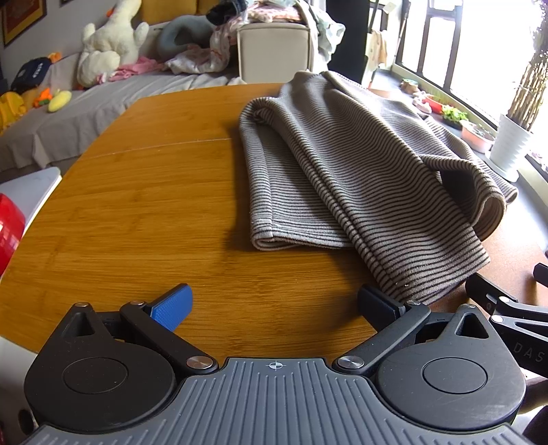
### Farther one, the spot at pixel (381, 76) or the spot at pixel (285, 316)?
The spot at pixel (381, 76)

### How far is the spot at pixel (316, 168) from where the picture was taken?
Approx. 21.5 centimetres

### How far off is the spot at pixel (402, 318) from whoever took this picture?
Approx. 8.3 centimetres

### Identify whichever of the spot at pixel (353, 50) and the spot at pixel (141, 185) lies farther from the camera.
The spot at pixel (353, 50)

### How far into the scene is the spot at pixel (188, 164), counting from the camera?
Approx. 25.7 centimetres

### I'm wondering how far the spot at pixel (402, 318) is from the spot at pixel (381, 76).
Approx. 381.0 centimetres

